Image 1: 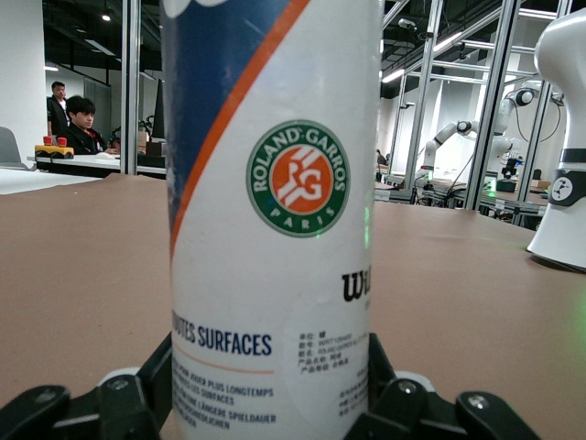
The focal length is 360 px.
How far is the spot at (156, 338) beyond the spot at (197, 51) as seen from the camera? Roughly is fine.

approximately 146 mm

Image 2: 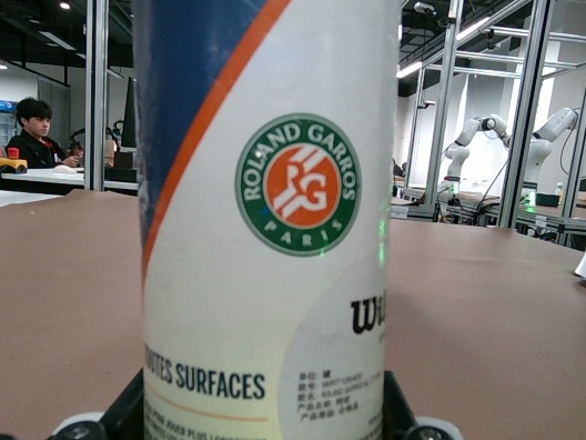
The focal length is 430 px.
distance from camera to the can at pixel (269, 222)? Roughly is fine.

approximately 96 mm

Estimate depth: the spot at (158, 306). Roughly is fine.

approximately 106 mm

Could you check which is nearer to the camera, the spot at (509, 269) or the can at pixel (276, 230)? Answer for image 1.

the can at pixel (276, 230)

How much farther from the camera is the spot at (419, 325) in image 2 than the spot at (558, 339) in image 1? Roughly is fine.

68 mm

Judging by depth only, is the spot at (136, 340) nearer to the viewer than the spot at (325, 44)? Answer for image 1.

no

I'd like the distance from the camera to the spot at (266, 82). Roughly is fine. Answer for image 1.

approximately 96 mm

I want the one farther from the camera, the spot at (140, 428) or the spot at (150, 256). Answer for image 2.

the spot at (140, 428)

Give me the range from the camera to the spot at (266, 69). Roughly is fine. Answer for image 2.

approximately 92 mm

